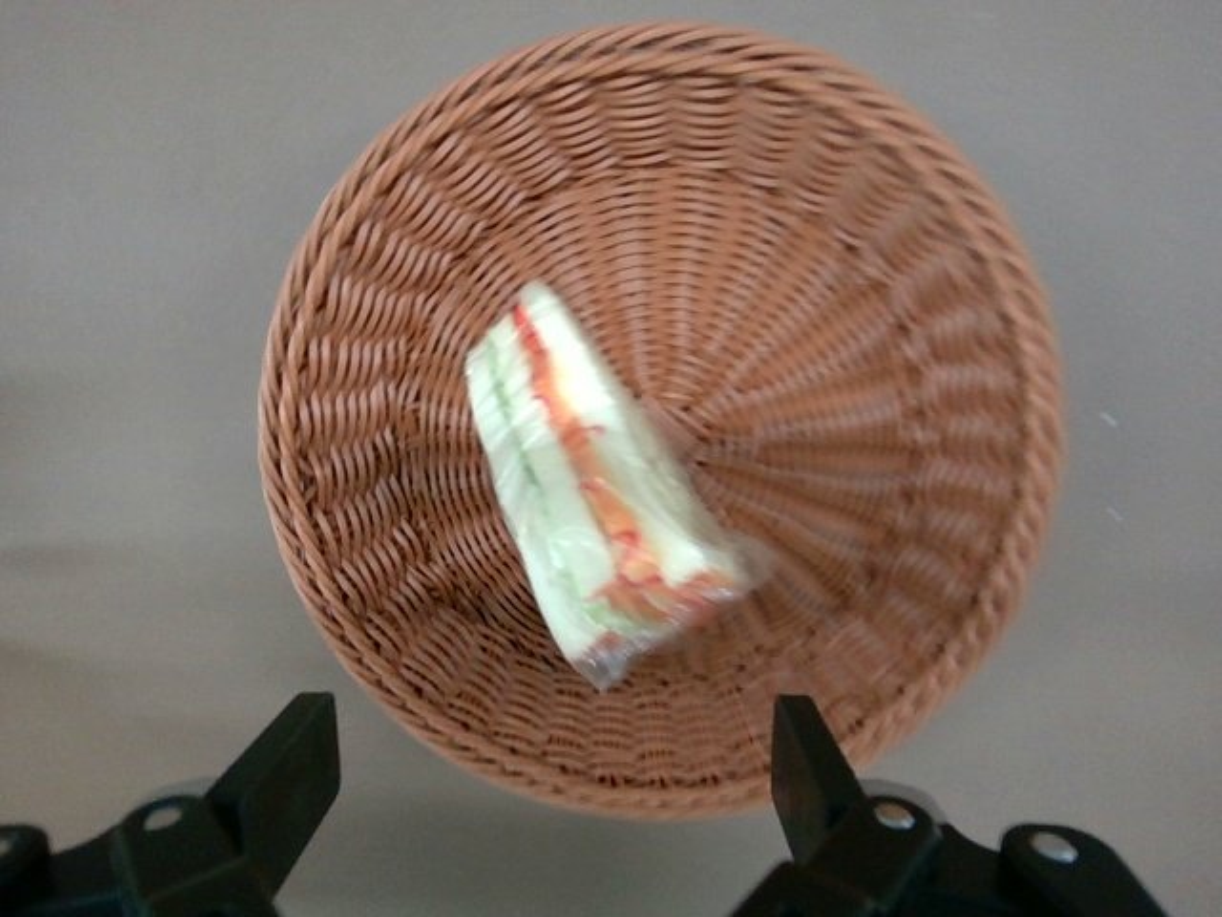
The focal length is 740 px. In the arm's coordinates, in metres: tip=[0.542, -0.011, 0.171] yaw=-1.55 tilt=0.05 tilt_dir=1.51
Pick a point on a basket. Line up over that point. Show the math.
Basket: at (783, 258)
Where the gripper would land: (577, 636)
Offset right in the image ≈ 0.074 m
Offset up in the image ≈ 0.112 m
Image right, in the arm's axes = (cos(yaw), sin(yaw)) = (cos(-1.55), sin(-1.55)) = (0.021, -1.000)
Image up, in the arm's axes = (-sin(yaw), cos(yaw)) = (1.000, 0.021)
Move = offset right · image right + offset up · image up = 0.074 · (0.021, -1.000) + 0.112 · (1.000, 0.021) = (0.114, -0.072) m
New position = tip + move = (0.542, -0.011) + (0.114, -0.072) = (0.656, -0.083) m
Distance to move = √(0.114² + (-0.072)²) = 0.135 m
Lined up before the move (within 0.02 m)? 0.135 ≥ 0.02, so no
